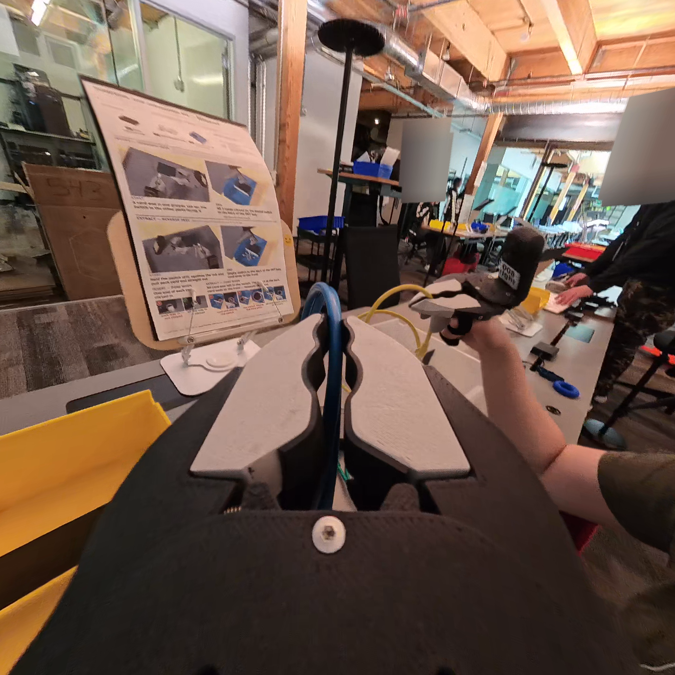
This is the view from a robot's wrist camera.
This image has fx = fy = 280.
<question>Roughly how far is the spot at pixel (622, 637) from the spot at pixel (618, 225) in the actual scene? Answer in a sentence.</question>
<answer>The spot at pixel (618, 225) lies at a distance from the spot at pixel (622, 637) of about 682.8 cm.</answer>
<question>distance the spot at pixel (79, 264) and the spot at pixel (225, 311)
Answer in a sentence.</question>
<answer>As the crow flies, the spot at pixel (79, 264) to the spot at pixel (225, 311) is 248.3 cm.</answer>
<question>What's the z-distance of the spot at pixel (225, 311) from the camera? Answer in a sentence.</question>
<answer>Measured from the camera, the spot at pixel (225, 311) is 55.5 cm away.</answer>
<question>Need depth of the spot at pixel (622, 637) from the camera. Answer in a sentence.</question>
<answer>Looking through the camera, the spot at pixel (622, 637) is about 31.5 cm away.</answer>
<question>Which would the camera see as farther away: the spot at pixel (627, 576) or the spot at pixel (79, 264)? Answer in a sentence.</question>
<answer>Seen from the camera, of the spot at pixel (627, 576) and the spot at pixel (79, 264) the further one is the spot at pixel (79, 264).</answer>
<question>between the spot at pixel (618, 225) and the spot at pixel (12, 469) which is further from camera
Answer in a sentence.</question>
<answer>Measured from the camera, the farther of the spot at pixel (618, 225) and the spot at pixel (12, 469) is the spot at pixel (618, 225).</answer>
